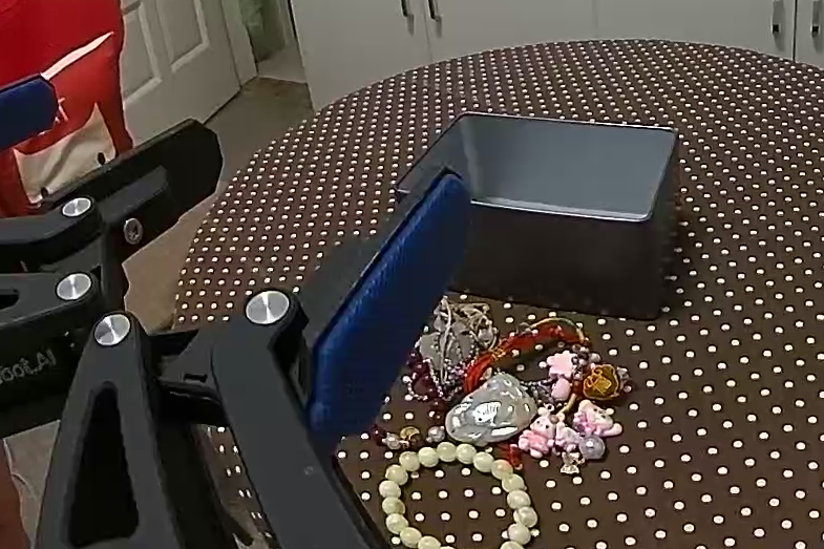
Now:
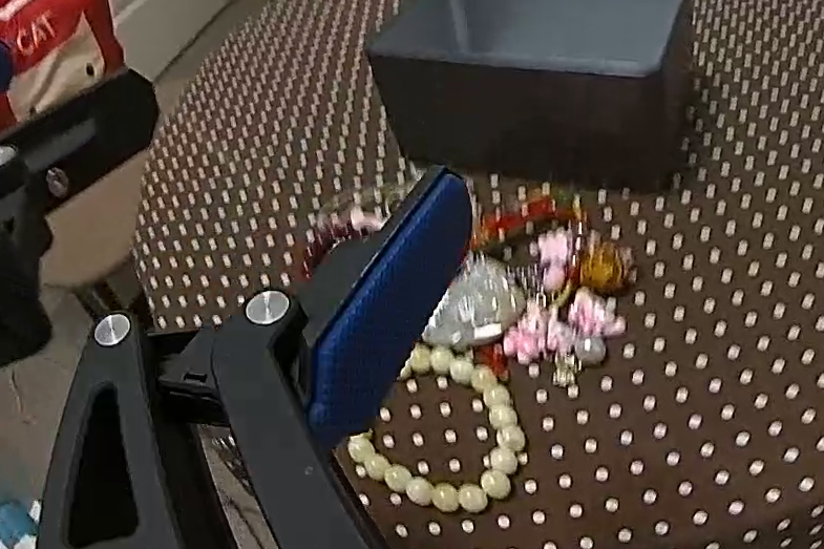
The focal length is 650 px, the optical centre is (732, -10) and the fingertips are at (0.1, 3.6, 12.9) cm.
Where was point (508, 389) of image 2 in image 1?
[522, 477]
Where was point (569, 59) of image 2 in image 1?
[570, 207]
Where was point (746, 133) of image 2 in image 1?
[728, 267]
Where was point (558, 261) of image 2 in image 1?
[565, 376]
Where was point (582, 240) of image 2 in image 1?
[584, 359]
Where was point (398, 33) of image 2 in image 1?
[419, 174]
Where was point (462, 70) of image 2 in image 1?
[477, 212]
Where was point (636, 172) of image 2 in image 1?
[630, 303]
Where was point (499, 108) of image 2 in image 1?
[508, 245]
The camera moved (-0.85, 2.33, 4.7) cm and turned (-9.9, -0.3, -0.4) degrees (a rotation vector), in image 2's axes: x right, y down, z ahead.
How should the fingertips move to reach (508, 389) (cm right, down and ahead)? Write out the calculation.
Match in image 1: (522, 477)
Lens distortion: too large to triangulate
Estimated depth ~ 18.6 cm
Right of the camera ~ -7.9 cm
Down from the camera ~ 14.0 cm
From the fingertips = (right, down, depth) - fingertips = (-7.9, 14.0, 18.6) - (0.1, 3.6, 12.9) = (-8.0, 10.4, 5.7) cm
Would the fingertips close on that exact spot? no
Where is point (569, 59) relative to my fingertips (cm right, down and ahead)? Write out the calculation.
Match in image 1: (570, 207)
Lens distortion: too large to triangulate
Estimated depth ~ 25.7 cm
Right of the camera ~ -6.6 cm
Down from the camera ~ 2.8 cm
From the fingertips = (right, down, depth) - fingertips = (-6.6, 2.8, 25.7) - (0.1, 3.6, 12.9) = (-6.7, -0.8, 12.8) cm
Would the fingertips close on that exact spot? no
